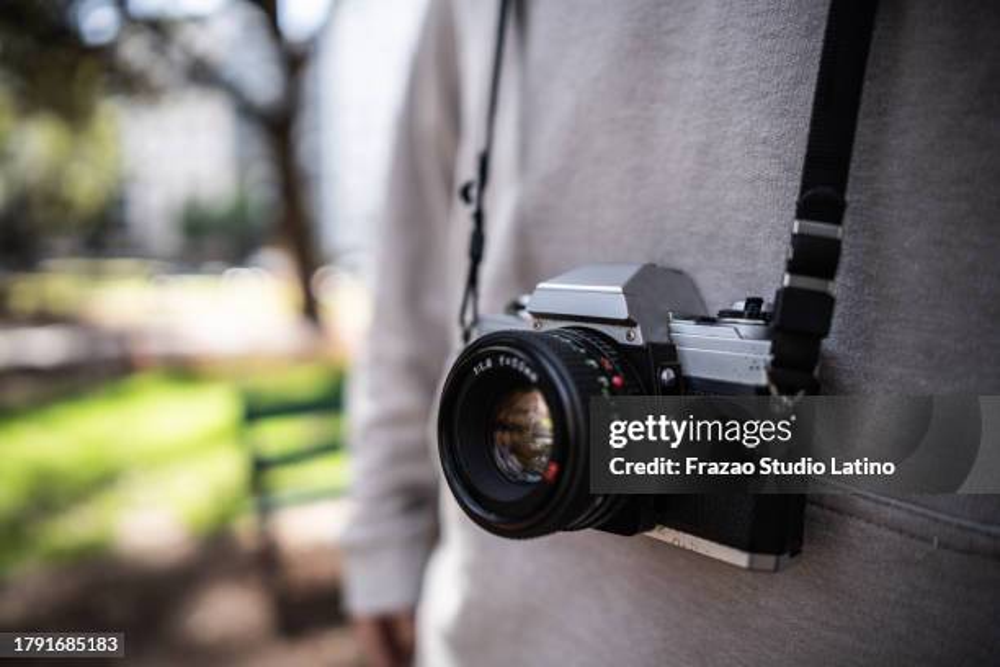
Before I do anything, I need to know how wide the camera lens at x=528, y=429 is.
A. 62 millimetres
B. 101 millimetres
A
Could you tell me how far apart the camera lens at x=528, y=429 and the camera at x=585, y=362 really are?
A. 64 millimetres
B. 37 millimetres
B
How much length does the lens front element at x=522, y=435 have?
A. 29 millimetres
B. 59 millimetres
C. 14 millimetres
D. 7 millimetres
A
